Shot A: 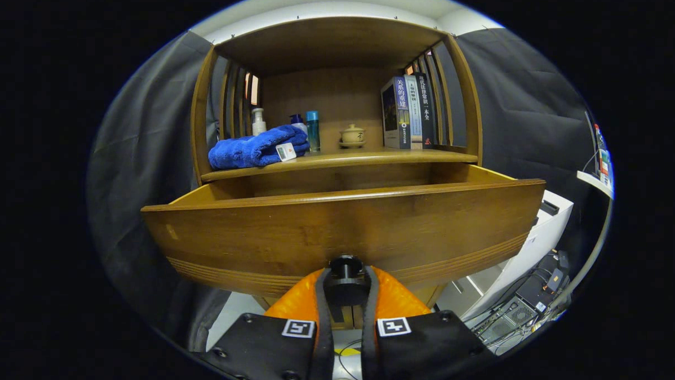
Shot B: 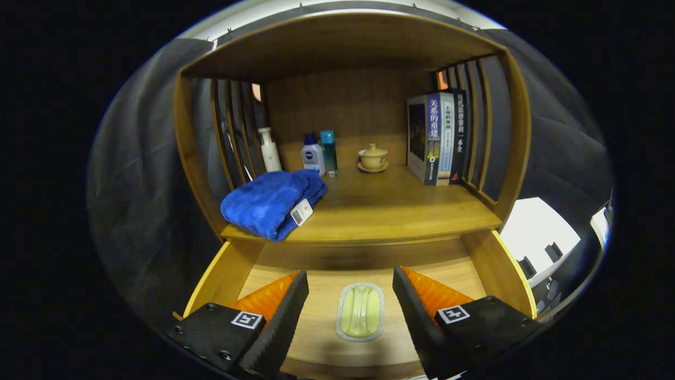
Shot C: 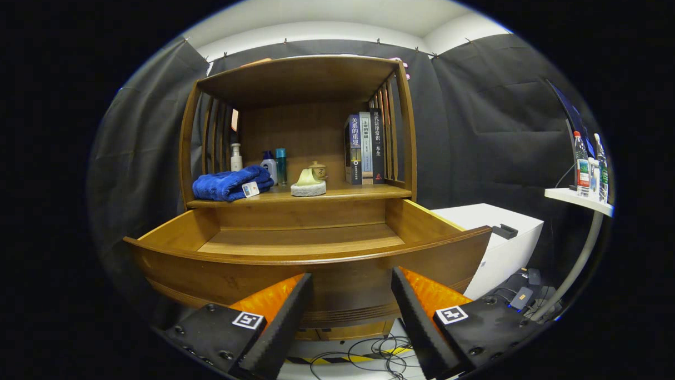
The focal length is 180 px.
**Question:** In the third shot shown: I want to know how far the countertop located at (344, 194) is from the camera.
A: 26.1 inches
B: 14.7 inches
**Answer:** B

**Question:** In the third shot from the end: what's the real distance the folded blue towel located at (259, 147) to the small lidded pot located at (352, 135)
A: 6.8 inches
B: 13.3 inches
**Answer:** B

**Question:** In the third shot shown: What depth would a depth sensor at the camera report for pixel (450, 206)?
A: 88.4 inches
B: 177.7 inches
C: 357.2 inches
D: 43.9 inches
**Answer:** D

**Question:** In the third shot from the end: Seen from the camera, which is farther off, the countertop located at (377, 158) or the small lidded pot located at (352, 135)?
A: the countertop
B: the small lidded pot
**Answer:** B

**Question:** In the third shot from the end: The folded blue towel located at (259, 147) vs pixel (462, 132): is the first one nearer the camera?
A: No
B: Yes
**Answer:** B

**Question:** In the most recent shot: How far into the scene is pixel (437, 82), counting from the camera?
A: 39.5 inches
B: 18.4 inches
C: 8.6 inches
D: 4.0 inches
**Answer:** A

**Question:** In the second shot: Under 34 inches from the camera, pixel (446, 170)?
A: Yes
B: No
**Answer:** A

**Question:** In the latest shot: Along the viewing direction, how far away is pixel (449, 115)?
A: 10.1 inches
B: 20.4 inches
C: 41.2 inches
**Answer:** C

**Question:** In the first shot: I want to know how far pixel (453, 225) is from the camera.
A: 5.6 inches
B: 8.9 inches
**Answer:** A

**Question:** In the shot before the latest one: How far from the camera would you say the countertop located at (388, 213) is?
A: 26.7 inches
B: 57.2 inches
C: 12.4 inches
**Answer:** C

